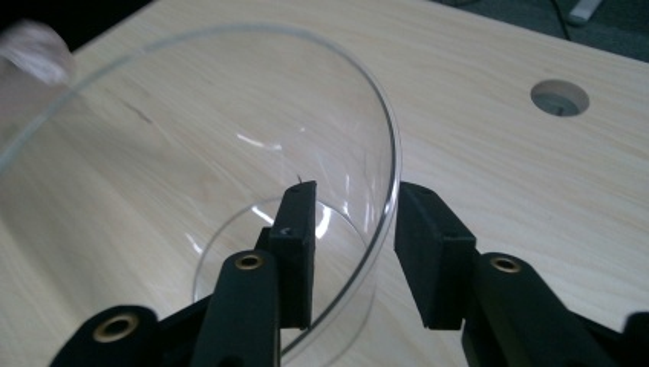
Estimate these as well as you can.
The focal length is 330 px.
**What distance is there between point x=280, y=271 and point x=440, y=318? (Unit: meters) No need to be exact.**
0.04 m

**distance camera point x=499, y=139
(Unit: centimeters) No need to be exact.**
30 cm

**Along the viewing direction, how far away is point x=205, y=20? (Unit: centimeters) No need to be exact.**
48 cm

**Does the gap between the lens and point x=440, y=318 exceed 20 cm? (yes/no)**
no

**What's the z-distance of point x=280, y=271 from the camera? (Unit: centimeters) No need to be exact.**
7 cm

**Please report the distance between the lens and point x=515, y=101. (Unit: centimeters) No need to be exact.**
32 cm

